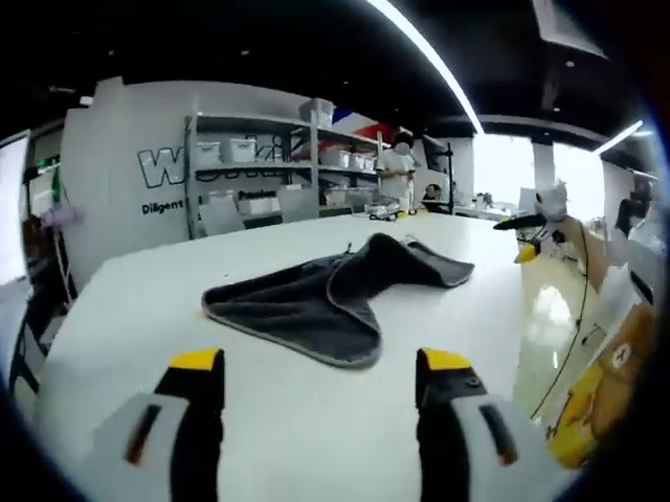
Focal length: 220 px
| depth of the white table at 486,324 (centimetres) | 28 |
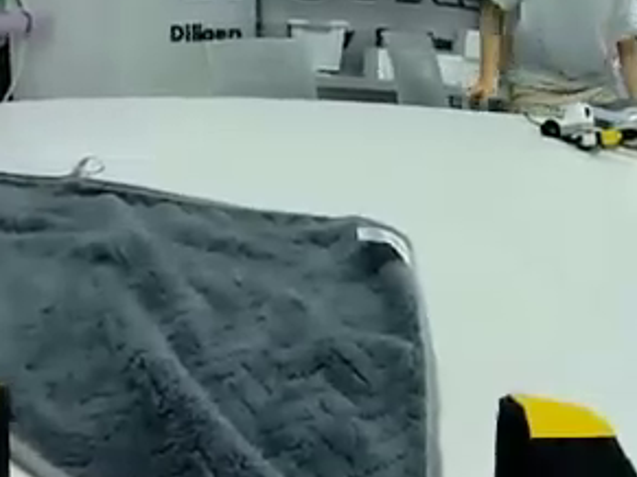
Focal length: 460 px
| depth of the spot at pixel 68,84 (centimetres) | 253 |
